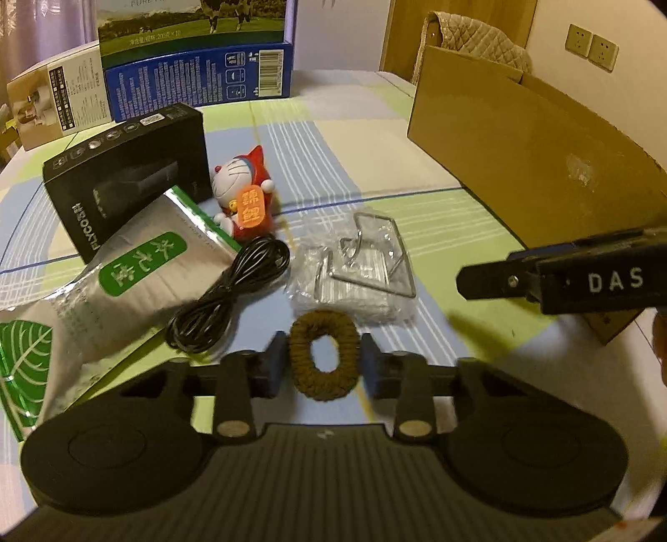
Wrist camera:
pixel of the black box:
x=125, y=175
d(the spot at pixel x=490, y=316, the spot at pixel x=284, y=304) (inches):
6
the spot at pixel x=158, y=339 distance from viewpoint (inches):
6
